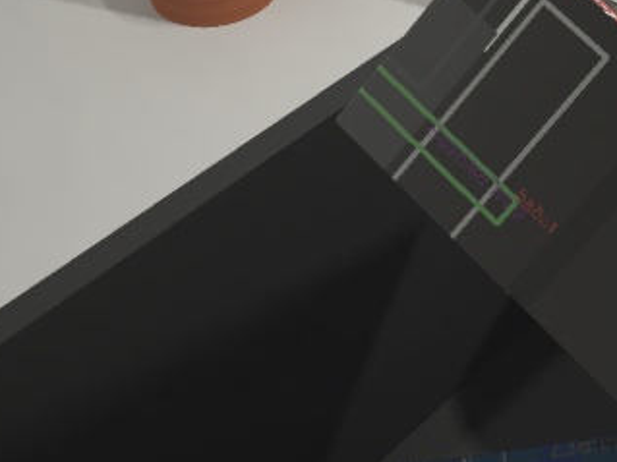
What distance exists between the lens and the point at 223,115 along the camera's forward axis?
0.744 meters

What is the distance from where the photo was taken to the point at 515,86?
27.7 centimetres

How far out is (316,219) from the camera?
432 millimetres

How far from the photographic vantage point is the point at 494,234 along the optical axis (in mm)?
281

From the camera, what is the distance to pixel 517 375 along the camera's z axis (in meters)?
0.586
